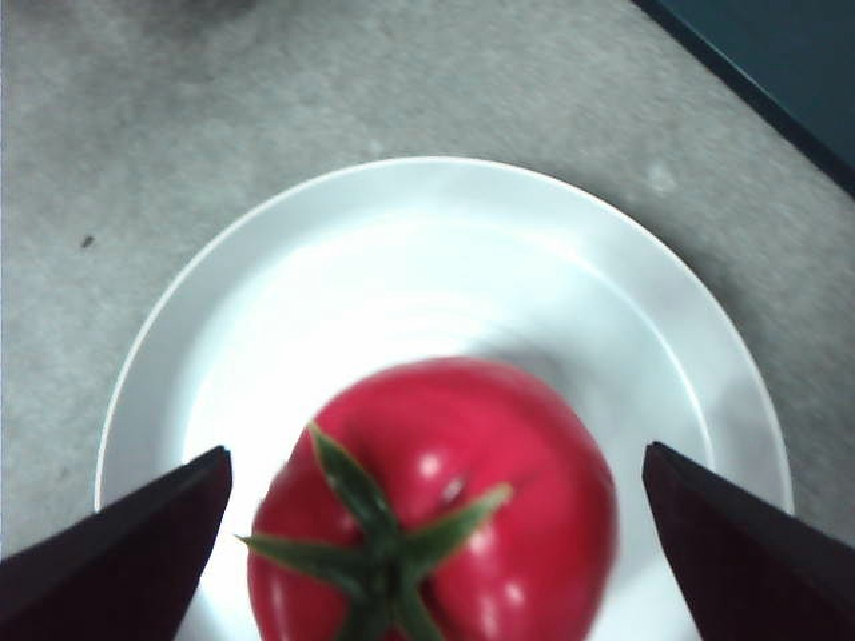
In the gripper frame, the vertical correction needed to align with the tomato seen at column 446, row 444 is 0.6cm up.
